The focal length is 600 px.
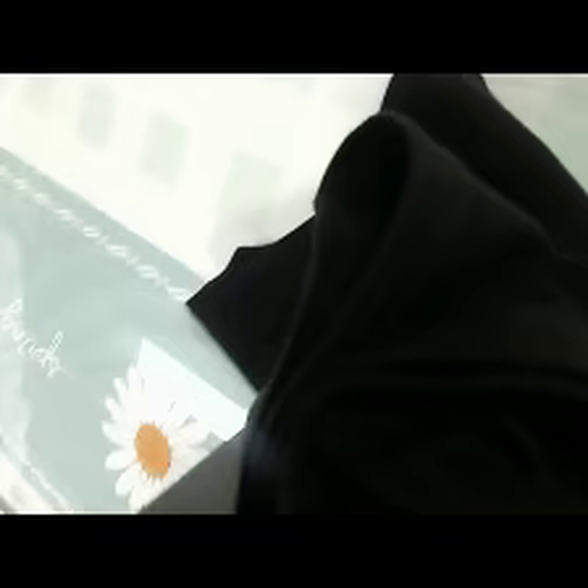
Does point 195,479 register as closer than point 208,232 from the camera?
Yes

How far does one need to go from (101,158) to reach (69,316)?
0.135 m

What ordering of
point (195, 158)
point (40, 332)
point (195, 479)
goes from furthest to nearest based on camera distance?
point (40, 332) > point (195, 158) > point (195, 479)

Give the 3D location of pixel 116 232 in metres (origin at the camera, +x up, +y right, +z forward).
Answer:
(0.071, -0.104, 0.451)

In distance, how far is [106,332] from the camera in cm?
47.4

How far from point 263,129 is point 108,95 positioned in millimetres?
152

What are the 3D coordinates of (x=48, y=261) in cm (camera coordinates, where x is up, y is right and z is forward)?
(5.6, -17.7, 51.6)

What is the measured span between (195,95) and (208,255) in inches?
3.97

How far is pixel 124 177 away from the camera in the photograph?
43.7cm

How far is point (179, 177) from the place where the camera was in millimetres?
400

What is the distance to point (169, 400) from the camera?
17.10 inches

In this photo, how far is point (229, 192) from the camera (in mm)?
371

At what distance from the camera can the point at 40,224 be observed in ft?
1.700

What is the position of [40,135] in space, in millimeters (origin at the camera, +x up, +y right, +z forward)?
(160, -179, 502)

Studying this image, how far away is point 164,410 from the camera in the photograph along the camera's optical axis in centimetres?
44.0

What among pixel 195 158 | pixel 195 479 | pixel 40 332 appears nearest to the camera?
pixel 195 479

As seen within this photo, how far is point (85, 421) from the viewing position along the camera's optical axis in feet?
1.667

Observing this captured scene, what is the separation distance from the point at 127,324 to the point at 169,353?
5.0 cm

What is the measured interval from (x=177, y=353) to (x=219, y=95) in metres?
0.172

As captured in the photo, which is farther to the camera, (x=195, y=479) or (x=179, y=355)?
(x=179, y=355)

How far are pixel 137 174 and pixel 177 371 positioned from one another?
143 millimetres

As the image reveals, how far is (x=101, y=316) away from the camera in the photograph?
1.561 ft

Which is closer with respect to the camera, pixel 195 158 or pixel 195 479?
pixel 195 479
